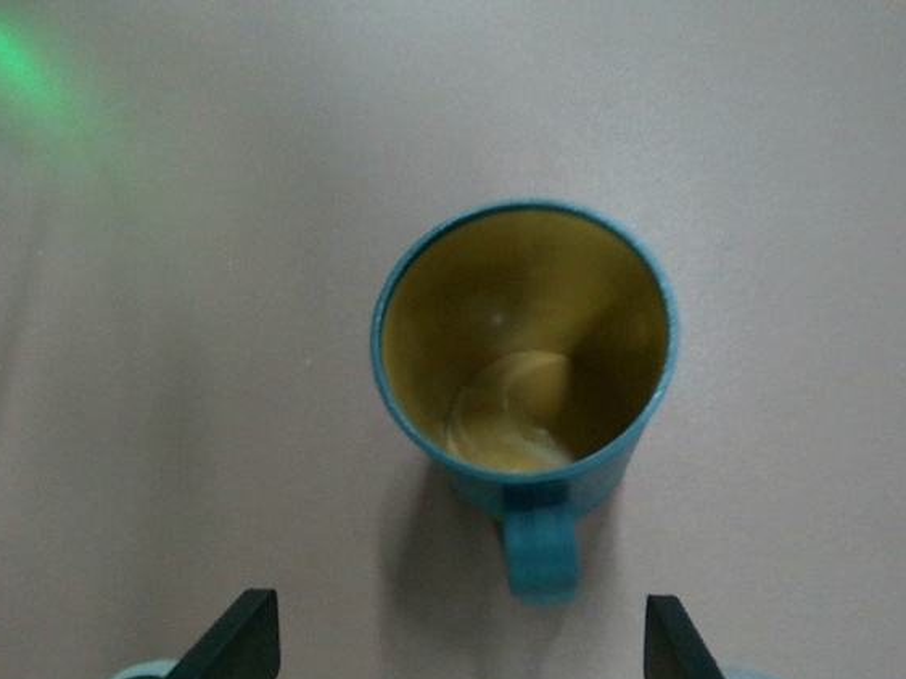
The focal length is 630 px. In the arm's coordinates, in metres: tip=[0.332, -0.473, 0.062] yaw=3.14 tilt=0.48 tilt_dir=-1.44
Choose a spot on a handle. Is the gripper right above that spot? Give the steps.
Handle: at (541, 559)
Spot straight below the gripper: (489, 633)
Gap right in the picture ≈ 0.022 m
Gap up in the picture ≈ 0.016 m
Picture right, in the arm's axes = (cos(yaw), sin(yaw)) = (cos(3.14), sin(3.14)) = (-1.000, 0.002)
Picture up, in the arm's axes = (-sin(yaw), cos(yaw)) = (-0.002, -1.000)
Move = gap right × picture right + gap up × picture up = 0.022 × (-1.000, 0.002) + 0.016 × (-0.002, -1.000) = (-0.022, -0.016) m
Goal = tip + move = (0.332, -0.473) + (-0.022, -0.016) = (0.310, -0.489) m
Distance to move = √((-0.022)² + (-0.016)²) = 0.027 m
Lined up (within 0.02 m)? 0.027 ≥ 0.02, so no
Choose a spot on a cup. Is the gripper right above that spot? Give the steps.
Cup: at (527, 329)
Spot straight below the gripper: (489, 633)
Gap right in the picture ≈ 0.019 m
Gap up in the picture ≈ 0.111 m
Picture right, in the arm's axes = (cos(yaw), sin(yaw)) = (cos(3.14), sin(3.14)) = (-1.000, 0.002)
Picture up, in the arm's axes = (-sin(yaw), cos(yaw)) = (-0.002, -1.000)
Move = gap right × picture right + gap up × picture up = 0.019 × (-1.000, 0.002) + 0.111 × (-0.002, -1.000) = (-0.019, -0.111) m
Goal = tip + move = (0.332, -0.473) + (-0.019, -0.111) = (0.313, -0.584) m
Distance to move = √((-0.019)² + (-0.111)²) = 0.113 m
Lined up (within 0.02 m)? 0.113 ≥ 0.02, so no
